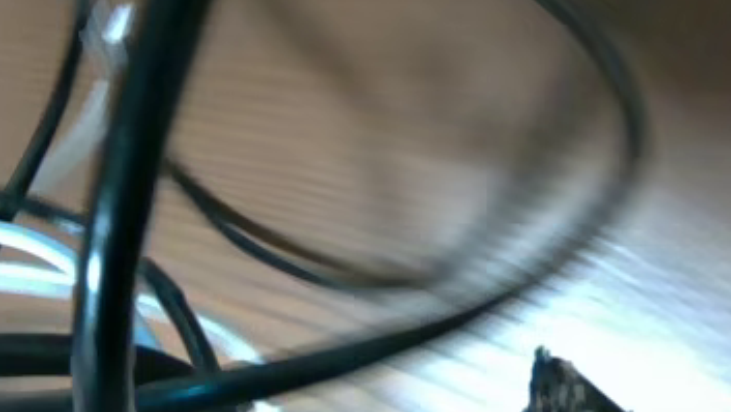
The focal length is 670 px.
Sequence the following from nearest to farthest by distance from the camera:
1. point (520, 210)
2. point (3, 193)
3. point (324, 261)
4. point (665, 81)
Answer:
point (665, 81) → point (520, 210) → point (324, 261) → point (3, 193)

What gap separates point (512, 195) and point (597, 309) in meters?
0.034

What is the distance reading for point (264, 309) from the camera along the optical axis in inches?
8.71

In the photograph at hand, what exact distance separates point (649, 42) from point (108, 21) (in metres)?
0.191

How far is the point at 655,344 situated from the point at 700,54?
0.215 feet

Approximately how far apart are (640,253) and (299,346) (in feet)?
0.356

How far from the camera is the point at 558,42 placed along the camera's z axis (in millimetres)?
161

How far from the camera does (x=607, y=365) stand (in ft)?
0.534

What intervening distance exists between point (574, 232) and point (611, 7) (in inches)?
2.09

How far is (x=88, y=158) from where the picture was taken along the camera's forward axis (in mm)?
265

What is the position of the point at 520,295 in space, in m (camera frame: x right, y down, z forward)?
(0.040, 0.023, 0.173)

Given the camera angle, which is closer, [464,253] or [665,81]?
[665,81]

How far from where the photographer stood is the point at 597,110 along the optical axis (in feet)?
0.518

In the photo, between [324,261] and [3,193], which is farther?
[3,193]

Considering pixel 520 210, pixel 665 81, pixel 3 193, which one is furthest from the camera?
pixel 3 193

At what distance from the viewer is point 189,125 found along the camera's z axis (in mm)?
231

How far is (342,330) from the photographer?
20.5 centimetres

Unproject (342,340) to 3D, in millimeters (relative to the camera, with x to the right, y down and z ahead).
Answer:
(-7, 41, 205)

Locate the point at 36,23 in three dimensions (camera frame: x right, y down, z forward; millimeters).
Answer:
(-138, -76, 275)

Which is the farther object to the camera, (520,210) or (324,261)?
(324,261)

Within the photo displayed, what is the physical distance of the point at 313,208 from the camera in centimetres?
20.6

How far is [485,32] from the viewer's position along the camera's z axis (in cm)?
17.0

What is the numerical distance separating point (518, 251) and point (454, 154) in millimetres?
30
